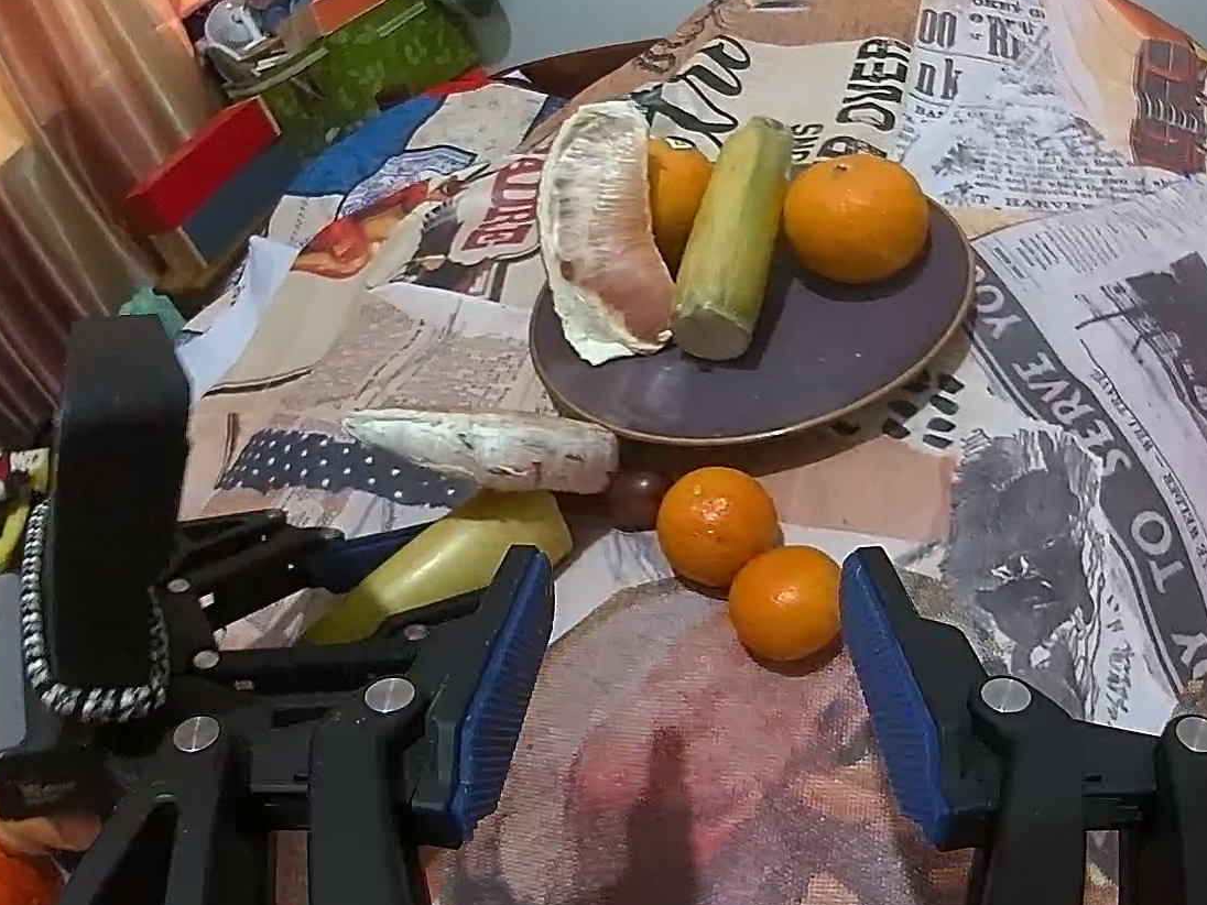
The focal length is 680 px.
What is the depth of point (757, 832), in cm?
15.1
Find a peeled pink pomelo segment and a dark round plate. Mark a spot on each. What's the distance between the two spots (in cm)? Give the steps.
Peeled pink pomelo segment: pixel (610, 277), depth ≈ 28.5 cm
Dark round plate: pixel (830, 348), depth ≈ 27.0 cm
Gap in the image plane ≈ 9.5 cm
Depth gap = 28.5 − 27.0 = 1.5 cm
Distance = √(gap in the image plane² + depth gap²) = √(9.5² + 1.5²) = 9.6 cm
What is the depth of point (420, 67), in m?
1.45
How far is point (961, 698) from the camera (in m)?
0.08
